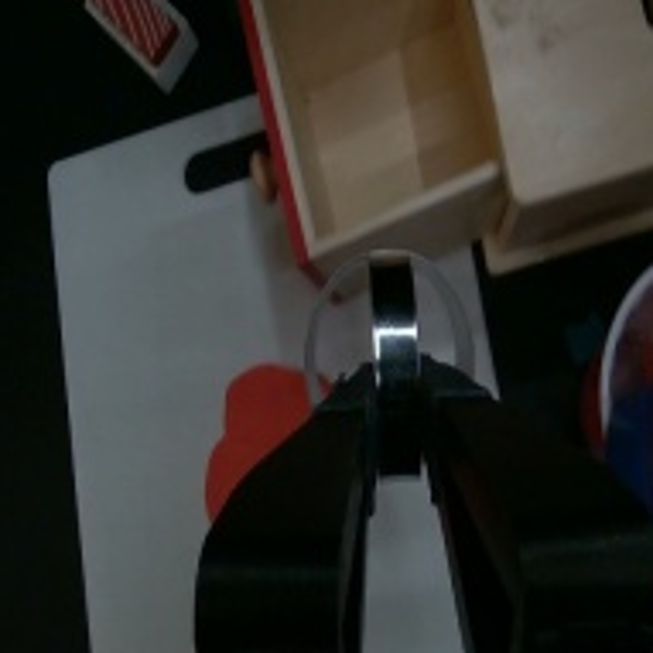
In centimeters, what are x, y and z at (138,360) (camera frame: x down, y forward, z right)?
(1.8, 37.7, -12.8)

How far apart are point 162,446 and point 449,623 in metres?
0.202

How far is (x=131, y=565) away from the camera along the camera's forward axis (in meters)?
0.357

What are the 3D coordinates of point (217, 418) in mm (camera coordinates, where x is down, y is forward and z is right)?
(46, 359, -71)

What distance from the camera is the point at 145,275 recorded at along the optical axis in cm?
38.5

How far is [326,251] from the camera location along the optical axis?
0.271 meters

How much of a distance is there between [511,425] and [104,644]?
1.116 ft

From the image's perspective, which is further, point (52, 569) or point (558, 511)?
point (52, 569)

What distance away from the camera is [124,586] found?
1.168 feet

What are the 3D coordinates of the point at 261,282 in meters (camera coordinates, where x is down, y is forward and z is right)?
(-0.023, 0.366, -0.043)

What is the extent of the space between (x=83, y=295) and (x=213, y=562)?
358mm

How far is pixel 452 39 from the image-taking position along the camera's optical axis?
0.358m

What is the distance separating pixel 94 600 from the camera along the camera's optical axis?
359 millimetres

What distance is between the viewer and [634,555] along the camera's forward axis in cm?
6.8

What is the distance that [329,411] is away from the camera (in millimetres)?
111

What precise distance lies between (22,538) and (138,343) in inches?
4.92

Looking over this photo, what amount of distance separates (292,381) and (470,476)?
9.33 inches

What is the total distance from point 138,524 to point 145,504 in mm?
11

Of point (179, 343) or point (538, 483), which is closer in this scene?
point (538, 483)

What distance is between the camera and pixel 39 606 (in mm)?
367

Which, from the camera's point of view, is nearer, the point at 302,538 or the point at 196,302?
the point at 302,538
